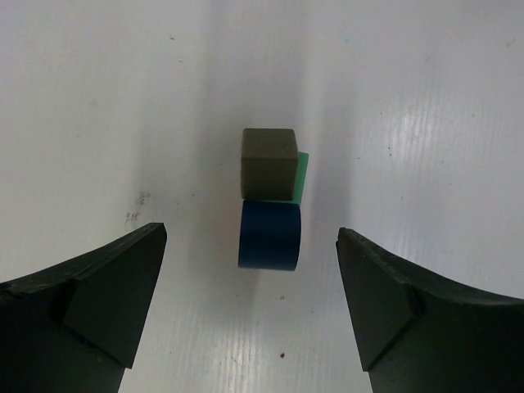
Would you mind estimating how wide the olive-grey block is? Answer in cm. A rough figure will do. Say it as you would aloud. Answer: Three centimetres
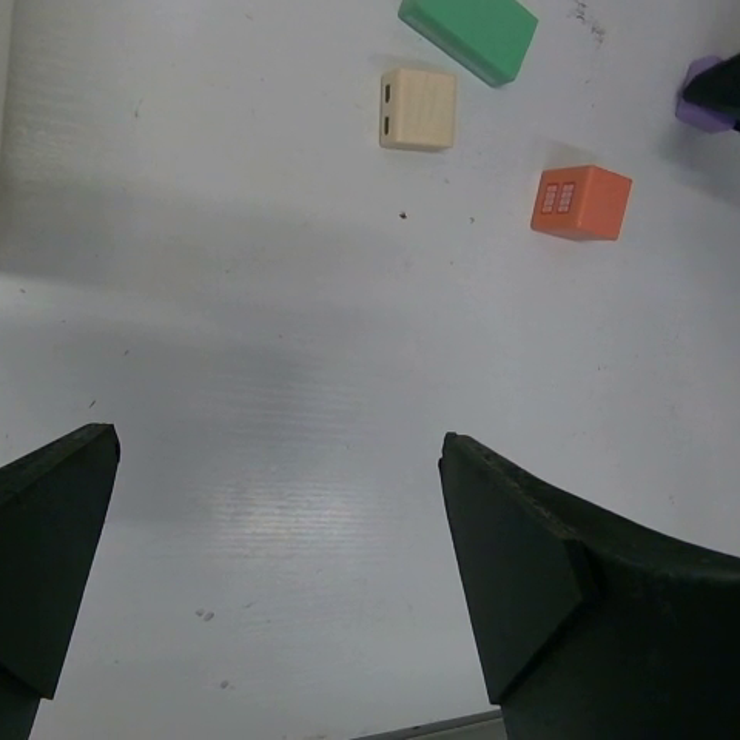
Would you mind estimating how wide the orange-red cube is? Answer in cm. A rough figure will do. Say it as you would aloud. Answer: Four centimetres
